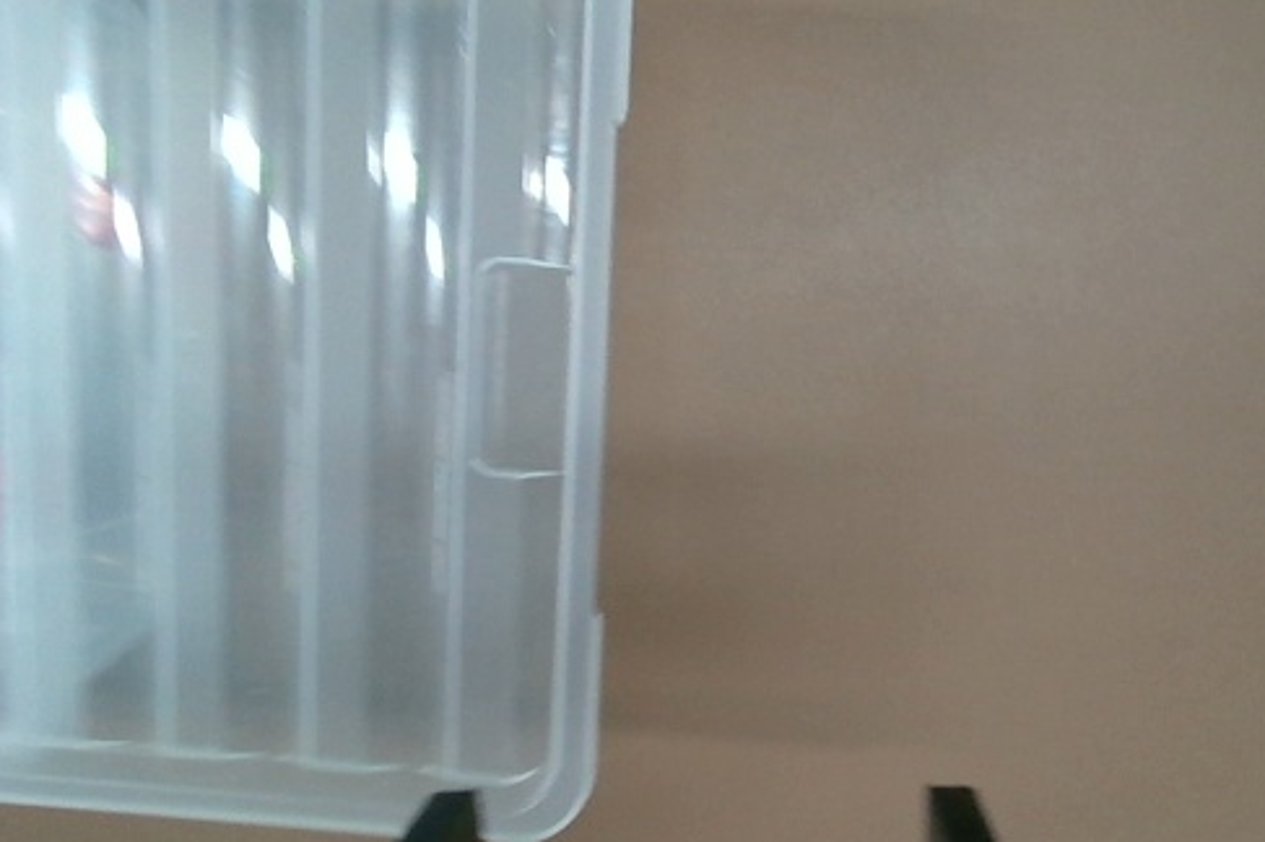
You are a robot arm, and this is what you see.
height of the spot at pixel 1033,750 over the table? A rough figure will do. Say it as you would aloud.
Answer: Zero inches.
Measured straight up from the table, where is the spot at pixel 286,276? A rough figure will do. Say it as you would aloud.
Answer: Five inches.
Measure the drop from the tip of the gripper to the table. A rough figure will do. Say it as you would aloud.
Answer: Seventeen inches.
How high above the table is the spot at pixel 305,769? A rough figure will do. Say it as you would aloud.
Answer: Six inches.
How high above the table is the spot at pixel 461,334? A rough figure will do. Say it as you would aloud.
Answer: Six inches.
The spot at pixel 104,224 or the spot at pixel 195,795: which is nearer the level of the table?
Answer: The spot at pixel 104,224.
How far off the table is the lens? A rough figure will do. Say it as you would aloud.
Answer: Twenty-three inches.
